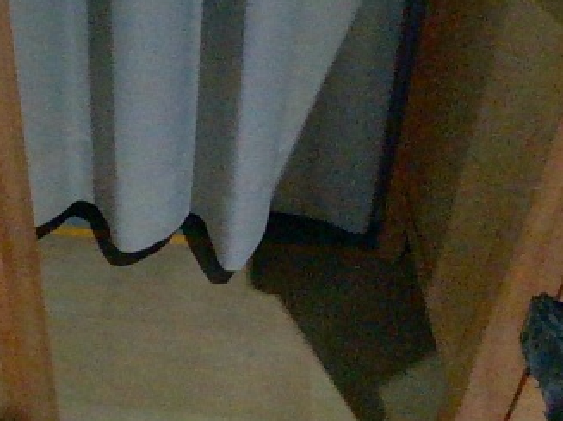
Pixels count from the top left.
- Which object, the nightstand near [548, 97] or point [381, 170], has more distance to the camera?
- Point [381, 170].
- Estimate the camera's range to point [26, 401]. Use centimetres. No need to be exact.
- About 45 centimetres.
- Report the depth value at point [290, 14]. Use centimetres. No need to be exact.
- About 73 centimetres.
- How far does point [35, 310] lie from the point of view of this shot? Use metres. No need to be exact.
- About 0.45 metres.
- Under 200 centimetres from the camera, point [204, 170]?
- Yes.
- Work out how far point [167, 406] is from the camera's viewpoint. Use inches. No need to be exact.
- About 29 inches.
